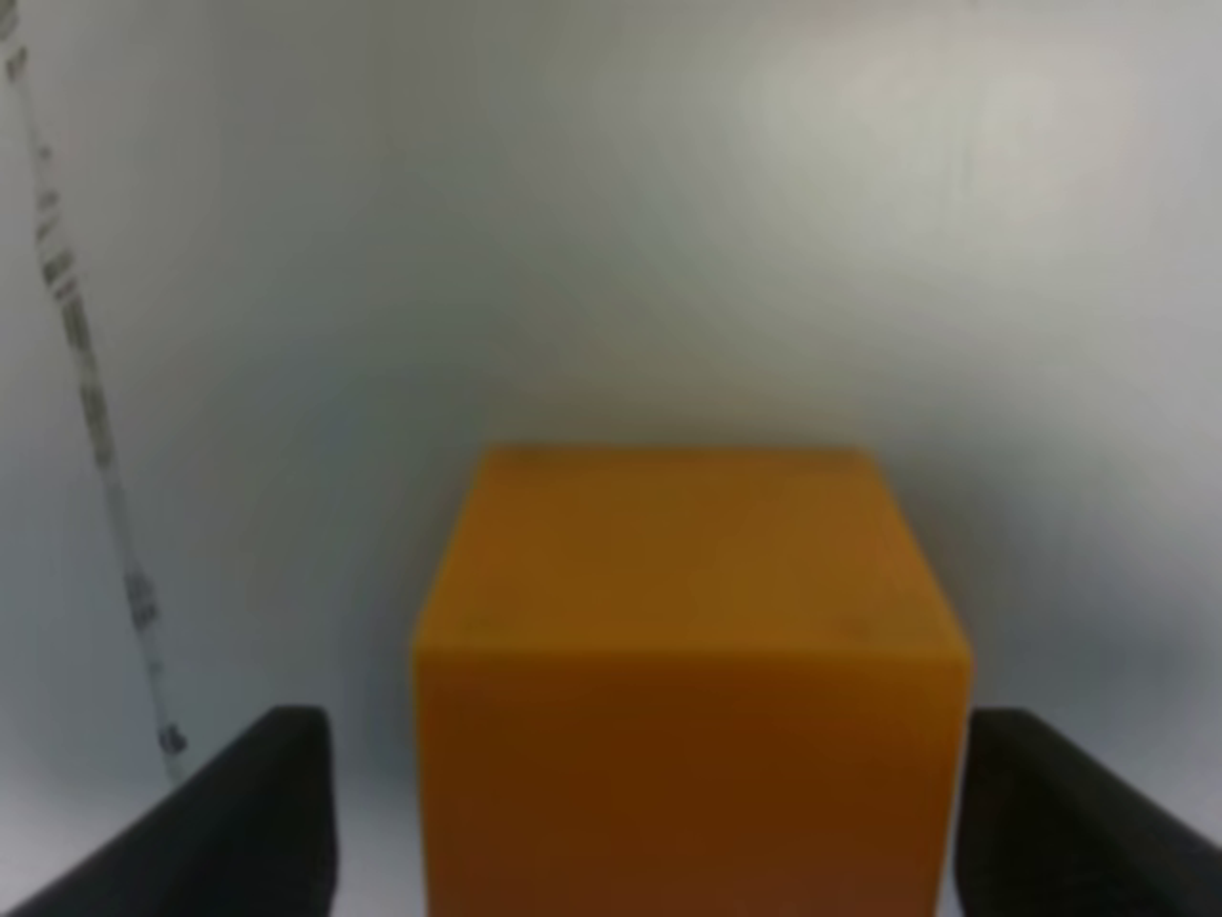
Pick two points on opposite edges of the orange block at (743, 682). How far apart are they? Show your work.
Physical size ~ 4.3 cm
Edge pixels: (415, 682), (967, 682)
Size in the image = 967 - 415 = 552 px
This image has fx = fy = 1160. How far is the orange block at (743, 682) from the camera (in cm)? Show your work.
Depth = focal length * physical size / size in the image = 1160 * 4.3 / 552 = 9.0 cm
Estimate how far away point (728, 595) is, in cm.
9.6
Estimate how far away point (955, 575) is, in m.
0.13
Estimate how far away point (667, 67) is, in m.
0.11
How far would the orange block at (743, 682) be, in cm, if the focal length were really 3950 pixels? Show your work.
Depth = focal length * physical size / size in the image = 3950 * 4.3 / 552 = 30.8 cm
